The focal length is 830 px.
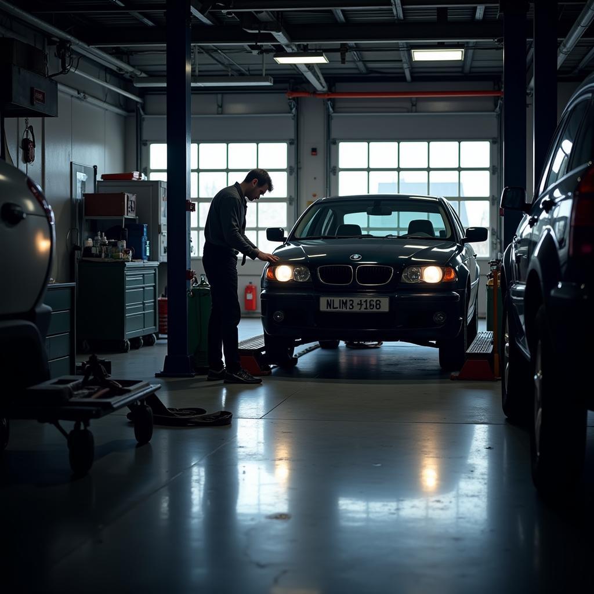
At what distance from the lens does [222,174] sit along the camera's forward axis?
17562 mm

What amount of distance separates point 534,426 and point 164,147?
15133 mm

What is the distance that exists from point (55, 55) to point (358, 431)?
10.3m

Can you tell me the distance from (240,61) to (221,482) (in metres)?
13.5

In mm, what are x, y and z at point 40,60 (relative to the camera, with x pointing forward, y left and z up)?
(7027, 2172, 2005)

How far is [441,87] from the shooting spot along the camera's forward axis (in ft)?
55.2

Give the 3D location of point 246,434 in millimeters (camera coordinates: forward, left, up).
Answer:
(4746, 287, -787)

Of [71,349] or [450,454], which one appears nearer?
[450,454]

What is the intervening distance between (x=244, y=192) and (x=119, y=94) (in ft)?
36.3

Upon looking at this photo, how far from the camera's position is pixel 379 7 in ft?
33.6

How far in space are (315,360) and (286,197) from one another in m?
9.04

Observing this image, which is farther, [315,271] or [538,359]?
[315,271]

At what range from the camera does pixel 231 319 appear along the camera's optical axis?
6824 mm

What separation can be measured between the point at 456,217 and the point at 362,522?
5602mm

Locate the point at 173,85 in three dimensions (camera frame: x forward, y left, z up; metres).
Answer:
(7.43, 1.11, 1.89)

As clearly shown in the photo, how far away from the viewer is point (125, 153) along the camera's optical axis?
688 inches

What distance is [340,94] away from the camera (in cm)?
1655

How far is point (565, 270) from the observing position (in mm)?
2846

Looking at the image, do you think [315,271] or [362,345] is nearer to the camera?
[315,271]

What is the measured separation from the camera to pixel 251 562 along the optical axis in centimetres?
260

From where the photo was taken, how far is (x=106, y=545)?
2.78 meters

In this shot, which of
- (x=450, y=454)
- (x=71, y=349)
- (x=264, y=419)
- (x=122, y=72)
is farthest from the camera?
(x=122, y=72)

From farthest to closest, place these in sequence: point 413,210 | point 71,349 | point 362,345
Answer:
point 362,345
point 413,210
point 71,349
